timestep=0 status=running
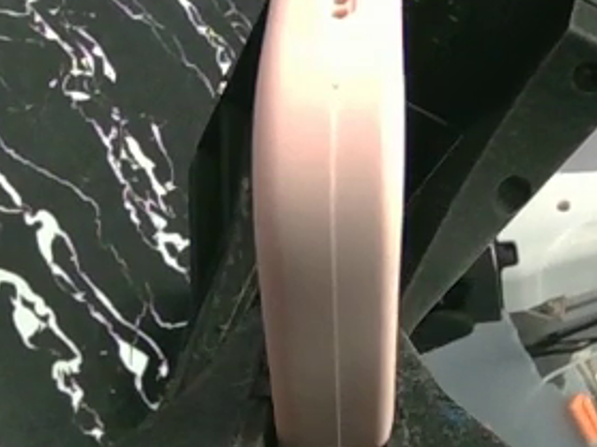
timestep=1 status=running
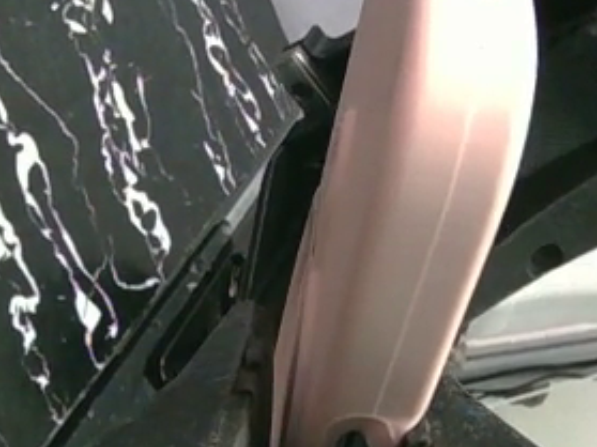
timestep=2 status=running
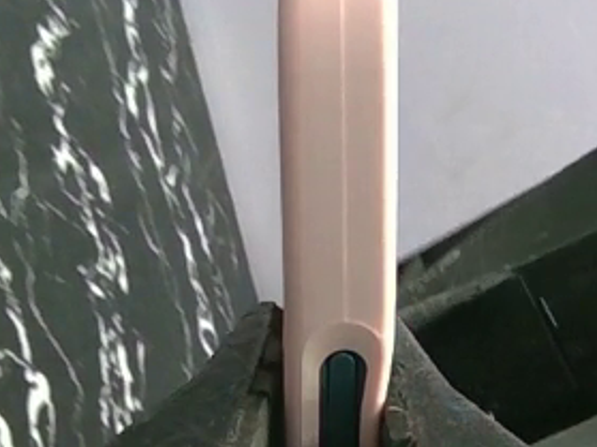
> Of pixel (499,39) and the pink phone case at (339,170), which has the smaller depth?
pink phone case at (339,170)
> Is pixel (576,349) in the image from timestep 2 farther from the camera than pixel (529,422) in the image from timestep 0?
no
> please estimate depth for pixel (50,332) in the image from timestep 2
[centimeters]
46.9
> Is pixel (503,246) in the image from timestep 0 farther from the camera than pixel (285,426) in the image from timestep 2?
yes
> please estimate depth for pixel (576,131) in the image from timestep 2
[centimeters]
72.8
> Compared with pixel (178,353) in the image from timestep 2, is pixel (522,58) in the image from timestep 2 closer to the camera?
no
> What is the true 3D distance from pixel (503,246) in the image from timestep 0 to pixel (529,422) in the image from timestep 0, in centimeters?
36.3
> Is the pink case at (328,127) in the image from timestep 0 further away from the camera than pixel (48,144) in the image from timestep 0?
no
